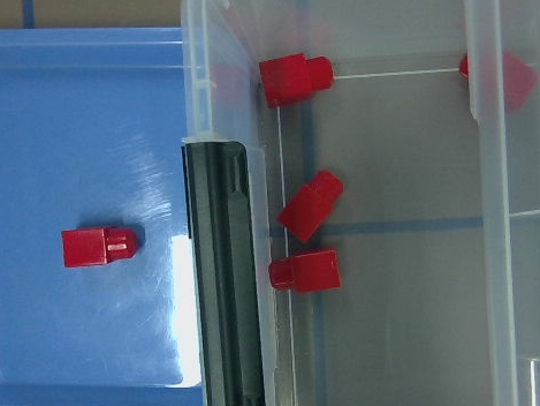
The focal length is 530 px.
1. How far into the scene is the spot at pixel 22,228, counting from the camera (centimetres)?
47.7 centimetres.
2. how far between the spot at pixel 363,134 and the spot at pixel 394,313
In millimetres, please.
157 millimetres.
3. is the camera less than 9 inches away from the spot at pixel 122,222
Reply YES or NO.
NO.
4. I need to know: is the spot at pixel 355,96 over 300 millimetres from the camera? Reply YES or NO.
YES.
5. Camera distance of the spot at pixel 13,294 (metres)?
0.478 metres.
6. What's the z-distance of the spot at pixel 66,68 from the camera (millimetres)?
472 millimetres.
